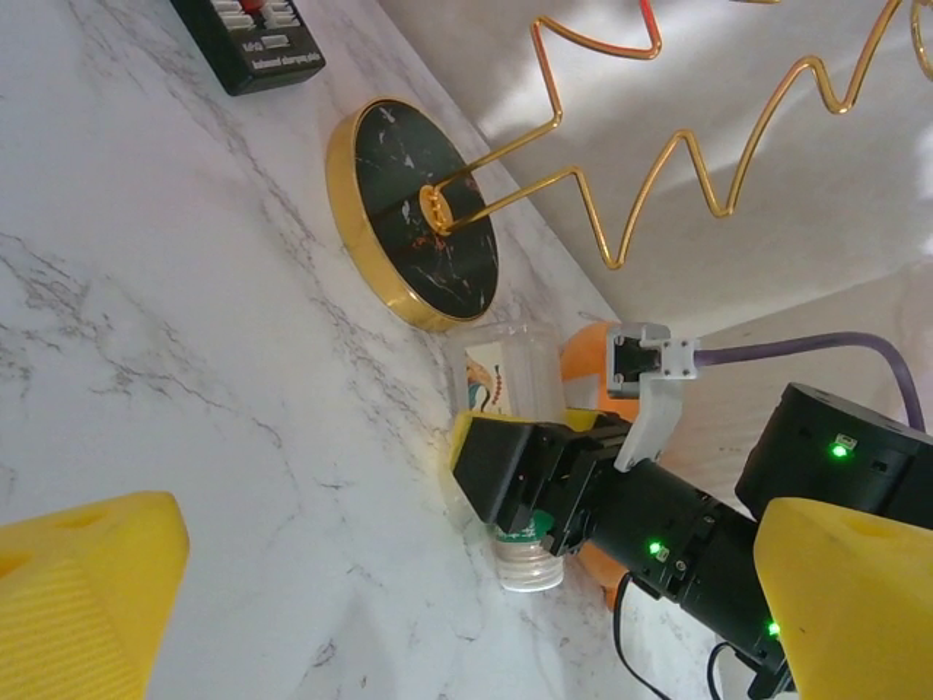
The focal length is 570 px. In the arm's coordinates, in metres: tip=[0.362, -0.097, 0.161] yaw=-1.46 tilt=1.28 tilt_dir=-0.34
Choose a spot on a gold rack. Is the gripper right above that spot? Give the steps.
Gold rack: at (445, 226)
Where the gripper would land: (59, 582)
Gap right in the picture ≈ 0.144 m
Gap up in the picture ≈ 0.233 m
Picture right, in the arm's axes = (cos(yaw), sin(yaw)) = (cos(-1.46), sin(-1.46)) = (0.111, -0.994)
Picture up, in the arm's axes = (-sin(yaw), cos(yaw)) = (0.994, 0.111)
Move = gap right · picture right + gap up · picture up = 0.144 · (0.111, -0.994) + 0.233 · (0.994, 0.111) = (0.248, -0.117) m
Goal = tip + move = (0.362, -0.097) + (0.248, -0.117) = (0.610, -0.214) m
Length of the move = √(0.248² + (-0.117)²) = 0.274 m
Lined up (within 0.02 m)? 0.274 ≥ 0.02, so no
